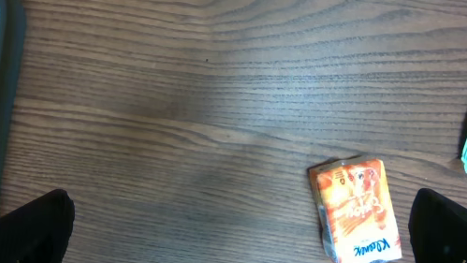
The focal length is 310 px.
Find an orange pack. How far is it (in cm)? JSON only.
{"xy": [350, 188], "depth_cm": 22.2}
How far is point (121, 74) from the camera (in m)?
0.252
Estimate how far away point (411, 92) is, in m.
0.254
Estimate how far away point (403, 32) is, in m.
0.255
